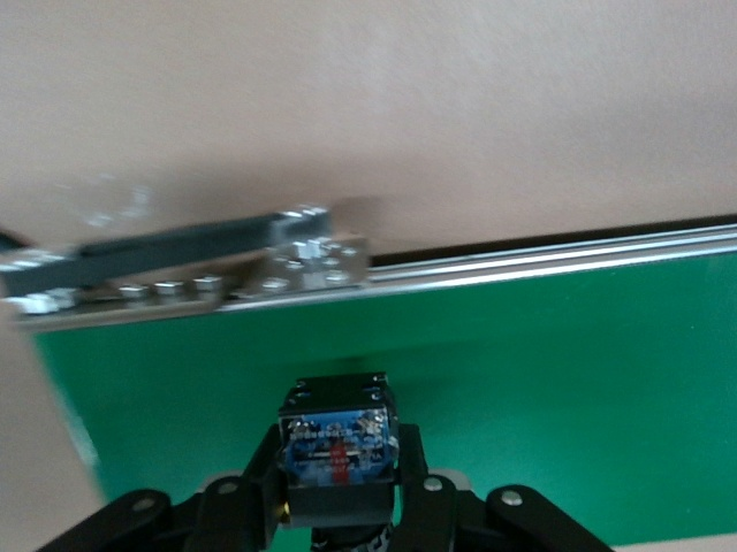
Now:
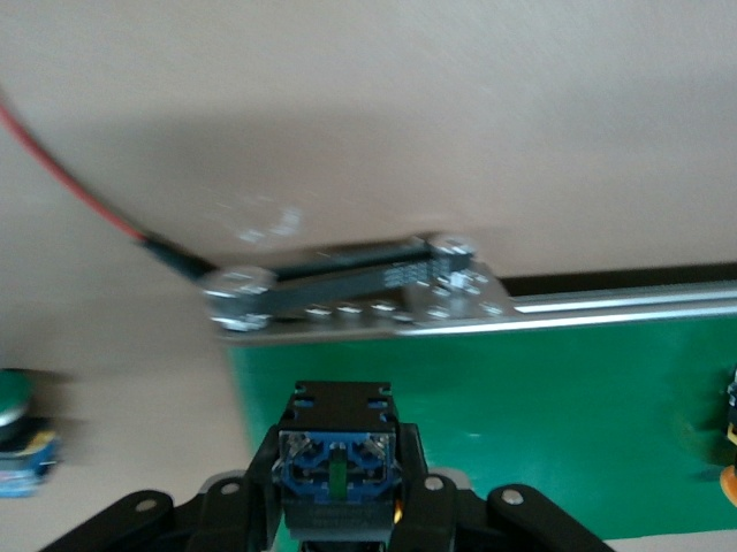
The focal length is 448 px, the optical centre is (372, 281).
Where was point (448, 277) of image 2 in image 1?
[301, 247]
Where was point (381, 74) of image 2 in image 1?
[214, 24]
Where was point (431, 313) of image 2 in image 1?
[266, 285]
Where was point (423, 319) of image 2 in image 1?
[254, 291]
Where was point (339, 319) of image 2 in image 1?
[156, 296]
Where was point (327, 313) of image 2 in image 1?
[142, 289]
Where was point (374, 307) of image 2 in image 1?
[197, 281]
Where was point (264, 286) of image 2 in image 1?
[56, 257]
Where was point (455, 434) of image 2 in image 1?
hidden
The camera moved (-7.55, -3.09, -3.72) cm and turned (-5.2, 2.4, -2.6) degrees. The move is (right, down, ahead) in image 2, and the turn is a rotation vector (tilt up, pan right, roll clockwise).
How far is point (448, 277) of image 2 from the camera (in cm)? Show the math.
Same point in image 1: (301, 247)
Lens distortion: small
With the camera's turn undone = (301, 247) rotated by (5.2, -2.4, 2.6) degrees = (283, 202)
Shift in x = 283 - 448 = -165 px
Pixels from centre = 283 - 372 = -89 px
Depth = (focal length * move right - pixels from centre * move ahead) / shift = (448 * (-7.55) - (-89) * (-3.72)) / (-165) = (-3382.4 - 331.08) / (-165) = -3713.48 / (-165) = 22.5 cm
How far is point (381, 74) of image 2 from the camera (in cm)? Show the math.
Same point in image 1: (214, 24)
Lens distortion: small
With the camera's turn undone = (214, 24) rotated by (5.2, -2.4, 2.6) degrees = (196, -46)
Shift in x = 196 - 381 = -185 px
Pixels from centre = 196 - 372 = -176 px
Depth = (focal length * move right - pixels from centre * move ahead) / shift = (448 * (-7.55) - (-176) * (-3.72)) / (-185) = (-3382.4 - 654.72) / (-185) = -4037.12 / (-185) = 21.8 cm
